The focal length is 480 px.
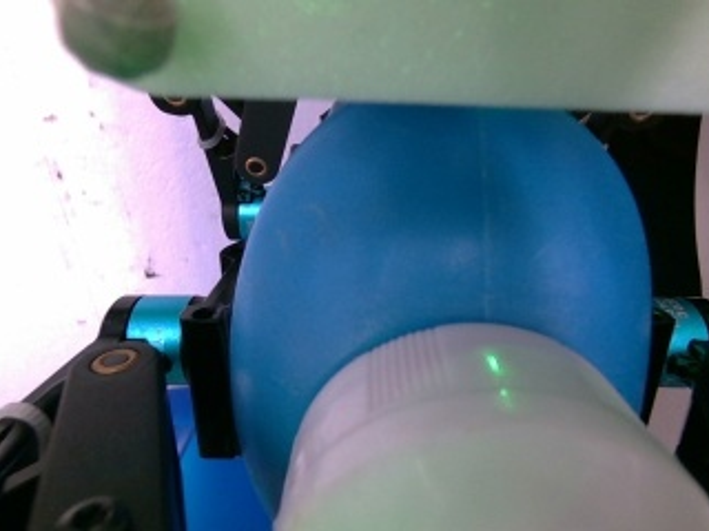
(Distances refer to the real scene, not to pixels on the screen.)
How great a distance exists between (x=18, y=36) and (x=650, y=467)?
1.072 feet

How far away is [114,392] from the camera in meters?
0.074

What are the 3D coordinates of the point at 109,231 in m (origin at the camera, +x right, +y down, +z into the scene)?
(-0.147, -0.021, 0.290)

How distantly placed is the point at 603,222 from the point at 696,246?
1.145ft

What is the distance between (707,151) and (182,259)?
361 millimetres

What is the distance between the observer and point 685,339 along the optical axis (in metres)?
0.092

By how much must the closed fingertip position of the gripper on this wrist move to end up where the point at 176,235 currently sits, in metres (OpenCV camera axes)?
(-0.119, -0.020, 0.181)

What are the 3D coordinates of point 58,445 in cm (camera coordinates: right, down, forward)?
(-3.9, 2.4, 6.3)

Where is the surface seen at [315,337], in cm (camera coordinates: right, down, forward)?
(-0.6, 1.1, 7.7)

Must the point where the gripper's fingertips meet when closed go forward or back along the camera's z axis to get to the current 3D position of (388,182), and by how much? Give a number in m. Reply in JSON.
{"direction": "back", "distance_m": 0.036}

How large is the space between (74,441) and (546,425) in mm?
60

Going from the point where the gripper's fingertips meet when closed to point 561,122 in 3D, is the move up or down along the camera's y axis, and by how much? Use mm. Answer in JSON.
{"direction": "up", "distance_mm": 27}

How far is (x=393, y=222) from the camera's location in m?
0.075

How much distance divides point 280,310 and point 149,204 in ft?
0.778

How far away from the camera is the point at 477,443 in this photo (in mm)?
52

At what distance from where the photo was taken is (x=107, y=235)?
291 mm

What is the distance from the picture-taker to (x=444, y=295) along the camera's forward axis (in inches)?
2.90

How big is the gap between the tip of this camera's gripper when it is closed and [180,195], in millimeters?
212

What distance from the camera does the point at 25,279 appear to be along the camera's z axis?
29.8 centimetres

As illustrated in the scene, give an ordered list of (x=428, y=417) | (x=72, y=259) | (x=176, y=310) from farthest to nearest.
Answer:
(x=72, y=259)
(x=176, y=310)
(x=428, y=417)

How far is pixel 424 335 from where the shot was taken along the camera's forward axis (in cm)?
7.2

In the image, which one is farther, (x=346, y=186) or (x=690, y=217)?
(x=690, y=217)

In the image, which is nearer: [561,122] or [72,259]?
[561,122]

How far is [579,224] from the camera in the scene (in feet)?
0.252

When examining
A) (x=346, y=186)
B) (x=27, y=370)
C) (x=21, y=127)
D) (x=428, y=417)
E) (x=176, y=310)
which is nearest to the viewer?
(x=428, y=417)

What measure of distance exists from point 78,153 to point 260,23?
0.284 metres

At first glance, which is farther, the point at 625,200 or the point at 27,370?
the point at 27,370
